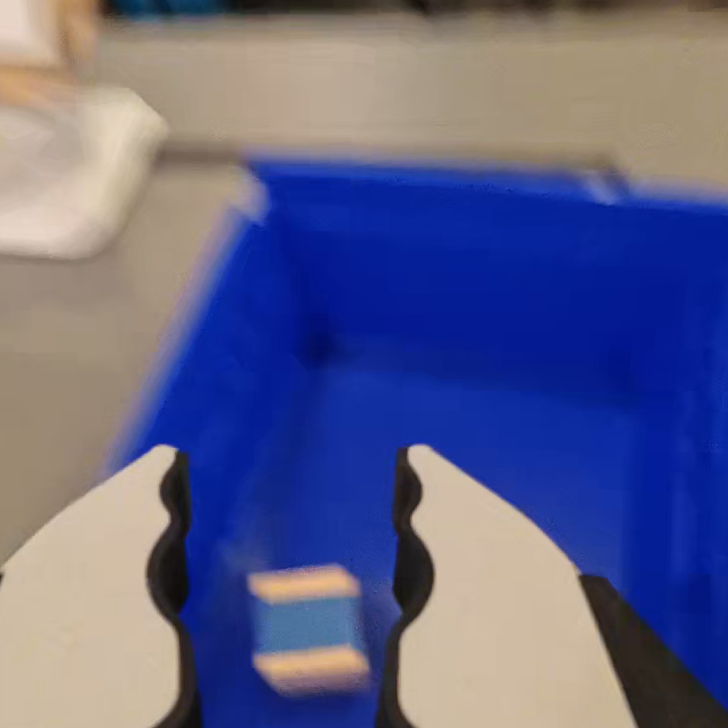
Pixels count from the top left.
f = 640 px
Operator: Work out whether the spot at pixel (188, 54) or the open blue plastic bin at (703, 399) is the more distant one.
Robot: spot at pixel (188, 54)
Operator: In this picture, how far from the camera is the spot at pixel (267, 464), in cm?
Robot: 33.0
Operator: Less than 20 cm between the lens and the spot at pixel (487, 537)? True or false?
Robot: true
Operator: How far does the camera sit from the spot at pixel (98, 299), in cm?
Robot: 41.6
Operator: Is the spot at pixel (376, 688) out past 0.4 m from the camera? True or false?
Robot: false
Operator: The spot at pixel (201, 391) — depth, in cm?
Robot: 26.4
